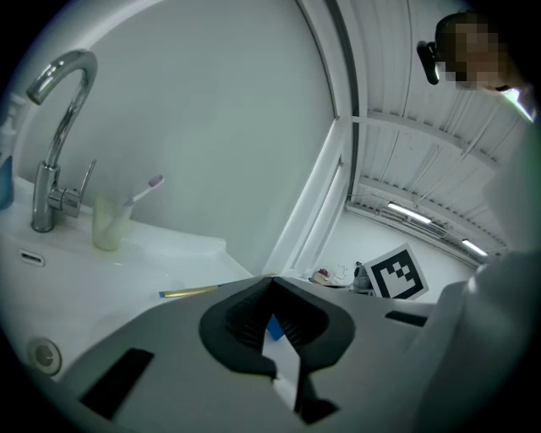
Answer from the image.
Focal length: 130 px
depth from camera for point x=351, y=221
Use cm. Seen from the camera, point x=351, y=221 lies at a depth of 342.1 centimetres.
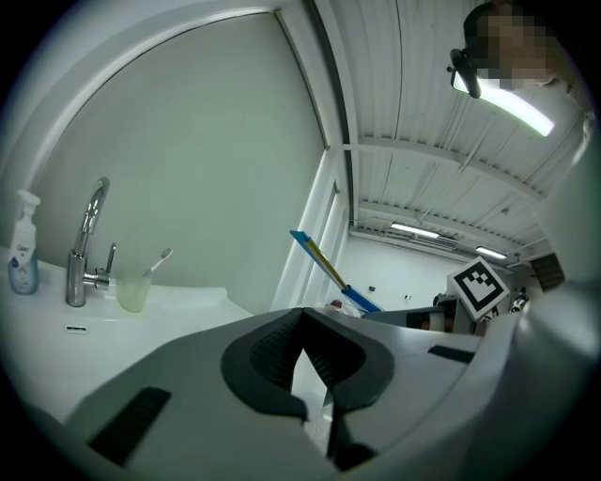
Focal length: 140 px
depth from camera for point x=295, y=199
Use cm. Seen from the camera, point x=295, y=199 lies at a depth of 123.0 centimetres.
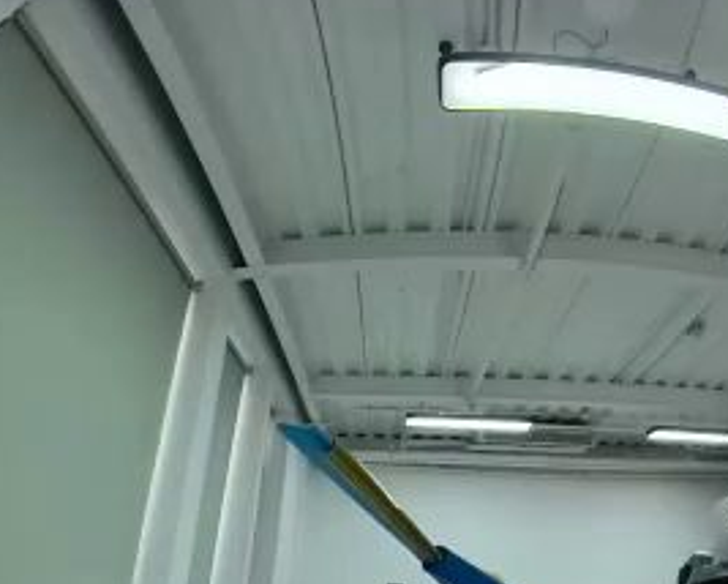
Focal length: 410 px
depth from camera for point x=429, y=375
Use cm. Seen from the camera, point x=429, y=375 lies at a depth of 360.8 centimetres.
